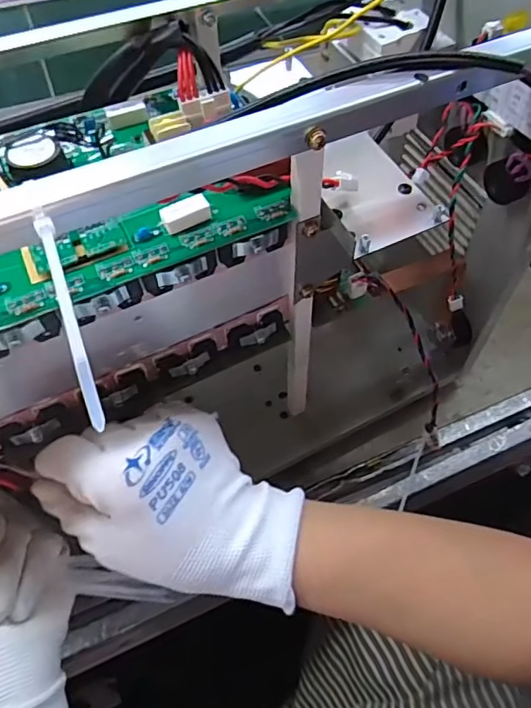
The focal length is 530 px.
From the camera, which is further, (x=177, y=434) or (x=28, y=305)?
(x=177, y=434)

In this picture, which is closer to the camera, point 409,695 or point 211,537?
point 211,537

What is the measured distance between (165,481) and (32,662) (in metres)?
0.138

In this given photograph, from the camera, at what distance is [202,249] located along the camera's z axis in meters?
0.248

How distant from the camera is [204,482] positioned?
0.281m

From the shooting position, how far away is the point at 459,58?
8.94 inches

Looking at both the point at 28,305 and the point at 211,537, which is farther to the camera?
the point at 211,537

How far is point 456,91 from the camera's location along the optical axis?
0.246 meters

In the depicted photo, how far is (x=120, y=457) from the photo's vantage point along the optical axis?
0.874ft

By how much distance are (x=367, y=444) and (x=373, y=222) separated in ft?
0.793

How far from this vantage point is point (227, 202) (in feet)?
0.854

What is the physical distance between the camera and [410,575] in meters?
0.303

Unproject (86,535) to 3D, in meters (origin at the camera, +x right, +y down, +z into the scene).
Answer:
(-0.091, 0.092, 0.288)

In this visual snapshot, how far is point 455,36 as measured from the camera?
323mm

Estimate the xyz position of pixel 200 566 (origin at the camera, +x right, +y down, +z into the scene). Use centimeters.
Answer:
(-3.2, 10.5, 27.9)

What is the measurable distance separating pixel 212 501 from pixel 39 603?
12.9cm

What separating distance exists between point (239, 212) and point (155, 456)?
12.5 centimetres

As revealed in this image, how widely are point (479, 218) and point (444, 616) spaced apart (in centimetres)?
26.2

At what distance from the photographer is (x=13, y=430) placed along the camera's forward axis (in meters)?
0.304

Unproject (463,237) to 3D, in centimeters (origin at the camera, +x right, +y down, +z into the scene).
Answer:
(15.4, -9.1, 40.3)

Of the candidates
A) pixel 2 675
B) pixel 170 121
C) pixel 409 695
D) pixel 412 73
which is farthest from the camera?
pixel 409 695

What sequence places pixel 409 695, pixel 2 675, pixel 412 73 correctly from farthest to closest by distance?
pixel 409 695, pixel 2 675, pixel 412 73

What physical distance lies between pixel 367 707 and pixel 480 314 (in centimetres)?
38.2
